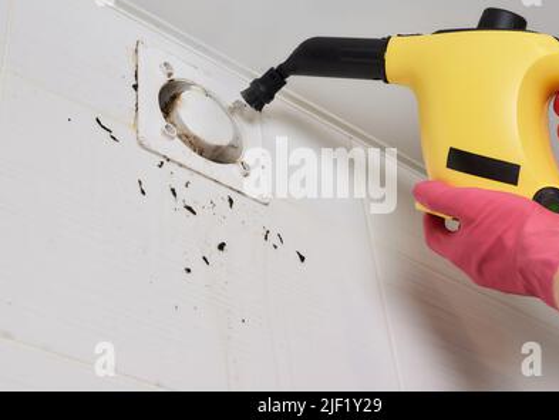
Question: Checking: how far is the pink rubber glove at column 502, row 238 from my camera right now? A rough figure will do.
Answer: 39 in

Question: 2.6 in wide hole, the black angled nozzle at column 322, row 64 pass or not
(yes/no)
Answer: Yes

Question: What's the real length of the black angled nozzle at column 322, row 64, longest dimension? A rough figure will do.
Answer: 6 in

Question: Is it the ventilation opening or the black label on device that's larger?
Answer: The ventilation opening

